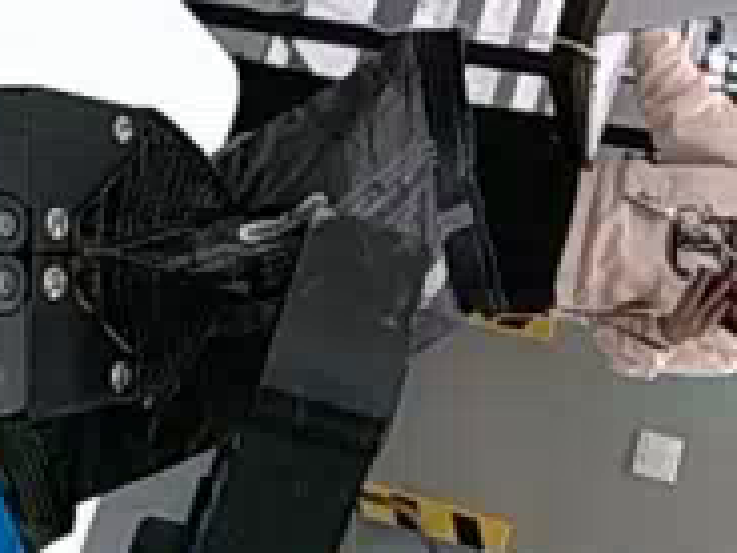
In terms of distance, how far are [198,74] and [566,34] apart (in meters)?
0.735

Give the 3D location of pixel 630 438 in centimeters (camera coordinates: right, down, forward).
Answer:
(75.1, 46.6, 241.1)

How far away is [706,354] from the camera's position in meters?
1.563

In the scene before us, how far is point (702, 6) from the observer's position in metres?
1.155

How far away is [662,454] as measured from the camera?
2.369 meters

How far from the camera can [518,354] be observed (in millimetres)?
2576

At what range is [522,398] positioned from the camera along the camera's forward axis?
2551mm

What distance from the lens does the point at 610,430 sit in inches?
95.94

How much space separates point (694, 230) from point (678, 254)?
58mm

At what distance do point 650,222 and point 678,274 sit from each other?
0.115 m

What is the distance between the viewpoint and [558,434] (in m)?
2.493

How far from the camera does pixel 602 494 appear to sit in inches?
95.13

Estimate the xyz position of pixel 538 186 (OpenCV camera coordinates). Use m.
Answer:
(0.325, -0.171, 1.619)

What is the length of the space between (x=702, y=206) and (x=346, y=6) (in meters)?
1.467

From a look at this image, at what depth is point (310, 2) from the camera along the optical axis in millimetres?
2494

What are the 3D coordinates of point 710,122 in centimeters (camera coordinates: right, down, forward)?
(69.1, -31.2, 166.6)

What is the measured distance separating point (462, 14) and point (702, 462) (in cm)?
222.7
